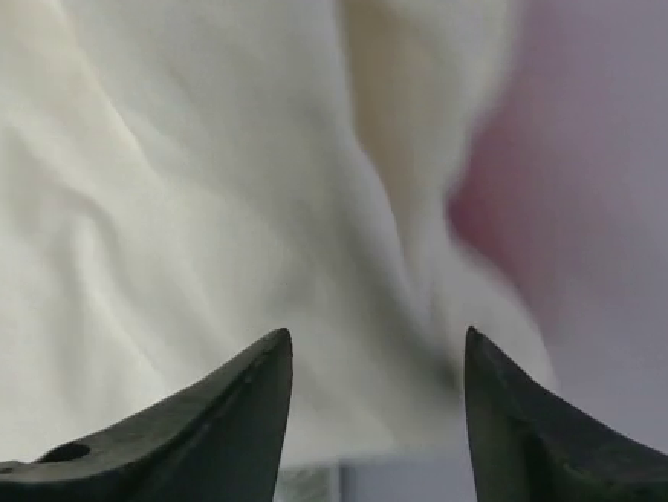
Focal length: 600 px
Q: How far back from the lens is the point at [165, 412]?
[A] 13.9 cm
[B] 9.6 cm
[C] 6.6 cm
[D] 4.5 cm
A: B
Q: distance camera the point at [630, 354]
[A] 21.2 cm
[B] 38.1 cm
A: A
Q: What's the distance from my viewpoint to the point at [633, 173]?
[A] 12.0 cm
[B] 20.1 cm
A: B
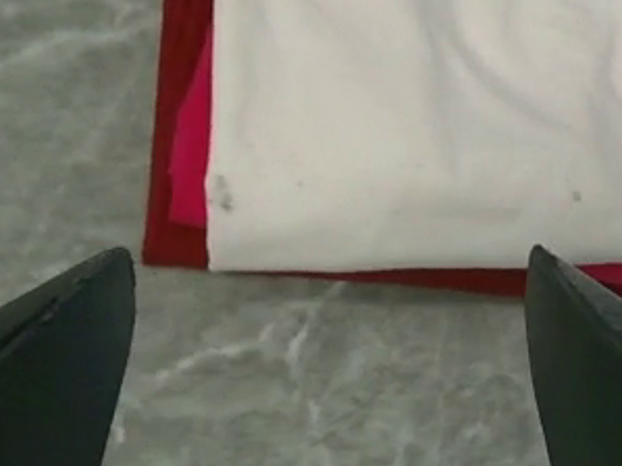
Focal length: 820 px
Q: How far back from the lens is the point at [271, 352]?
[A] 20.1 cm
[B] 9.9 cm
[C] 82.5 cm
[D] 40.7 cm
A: D
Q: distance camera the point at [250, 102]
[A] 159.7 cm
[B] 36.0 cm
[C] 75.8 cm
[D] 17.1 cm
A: B
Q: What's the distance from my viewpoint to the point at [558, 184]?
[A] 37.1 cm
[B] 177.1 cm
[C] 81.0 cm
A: A
